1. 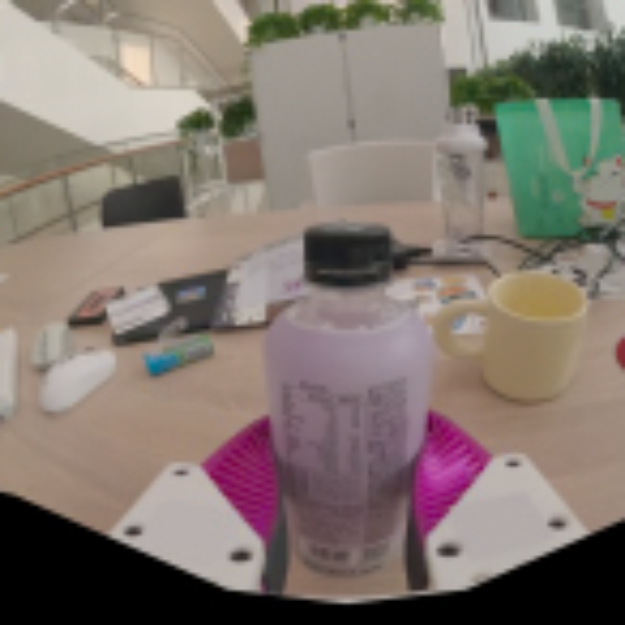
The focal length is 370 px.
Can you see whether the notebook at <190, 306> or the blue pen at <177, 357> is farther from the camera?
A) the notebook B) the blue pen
A)
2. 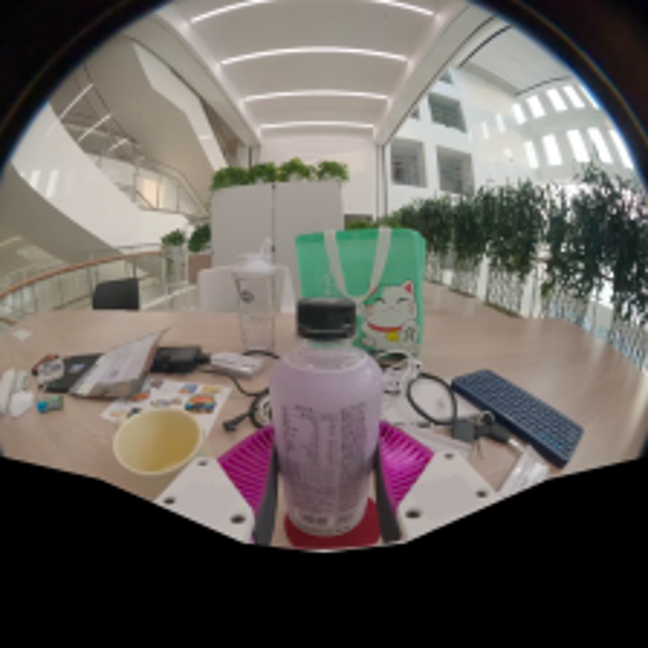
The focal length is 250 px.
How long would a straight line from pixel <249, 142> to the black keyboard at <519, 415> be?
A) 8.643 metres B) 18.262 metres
A)
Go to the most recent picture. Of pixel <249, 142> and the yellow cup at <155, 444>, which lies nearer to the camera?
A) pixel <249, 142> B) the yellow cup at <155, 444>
B)
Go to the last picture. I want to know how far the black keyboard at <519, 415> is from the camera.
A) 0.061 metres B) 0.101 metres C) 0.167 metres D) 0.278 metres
D)
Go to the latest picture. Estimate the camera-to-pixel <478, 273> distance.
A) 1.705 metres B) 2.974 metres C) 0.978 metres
B)
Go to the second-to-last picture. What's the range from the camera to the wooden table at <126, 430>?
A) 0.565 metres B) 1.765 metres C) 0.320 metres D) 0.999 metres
C)
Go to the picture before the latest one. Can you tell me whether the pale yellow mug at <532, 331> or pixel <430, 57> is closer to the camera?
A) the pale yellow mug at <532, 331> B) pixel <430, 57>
A)
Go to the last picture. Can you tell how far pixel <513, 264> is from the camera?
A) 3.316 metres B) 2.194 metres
B)
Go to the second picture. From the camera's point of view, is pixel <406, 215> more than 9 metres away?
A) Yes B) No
B)
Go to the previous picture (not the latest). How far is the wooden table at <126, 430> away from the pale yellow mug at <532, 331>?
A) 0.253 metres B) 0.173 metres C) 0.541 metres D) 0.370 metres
D)
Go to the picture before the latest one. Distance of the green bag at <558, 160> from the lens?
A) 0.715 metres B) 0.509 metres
B)
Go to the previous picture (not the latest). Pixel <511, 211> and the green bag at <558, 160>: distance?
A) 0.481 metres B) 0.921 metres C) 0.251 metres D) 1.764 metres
C)
